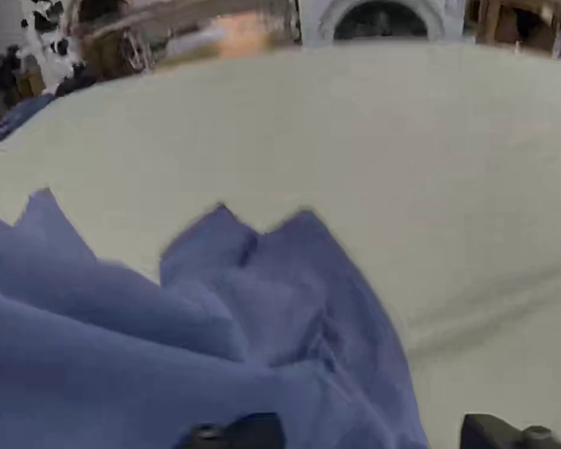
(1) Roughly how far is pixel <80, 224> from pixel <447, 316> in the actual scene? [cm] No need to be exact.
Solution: 34cm
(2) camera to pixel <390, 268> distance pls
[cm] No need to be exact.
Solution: 20cm
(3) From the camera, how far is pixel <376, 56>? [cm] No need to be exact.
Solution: 59cm
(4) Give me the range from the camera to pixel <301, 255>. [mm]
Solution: 214mm
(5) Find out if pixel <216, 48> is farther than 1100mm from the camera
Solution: Yes
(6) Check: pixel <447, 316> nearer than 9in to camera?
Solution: Yes
